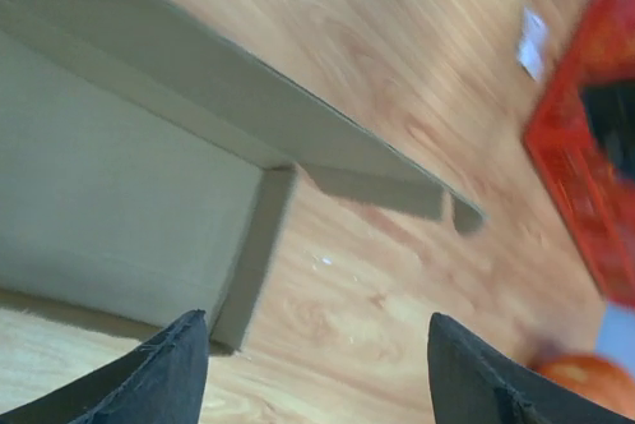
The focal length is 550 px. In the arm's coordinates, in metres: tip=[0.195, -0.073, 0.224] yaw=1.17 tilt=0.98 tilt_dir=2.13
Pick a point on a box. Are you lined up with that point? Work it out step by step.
Box: at (123, 138)
Going straight down, the gripper lands at: (67, 241)
Offset right in the image ≈ 0.034 m
Offset up in the image ≈ 0.060 m
Image right, in the arm's axes = (cos(yaw), sin(yaw)) = (cos(1.17), sin(1.17)) = (0.390, 0.921)
Image up, in the arm's axes = (-sin(yaw), cos(yaw)) = (-0.921, 0.390)
Move = offset right × image right + offset up × image up = 0.034 × (0.390, 0.921) + 0.060 × (-0.921, 0.390) = (-0.042, 0.055) m
Target = tip + move = (0.195, -0.073) + (-0.042, 0.055) = (0.153, -0.018) m
Distance to move = √((-0.042)² + 0.055²) = 0.069 m
Lined up (within 0.02 m)? 0.069 ≥ 0.02, so no
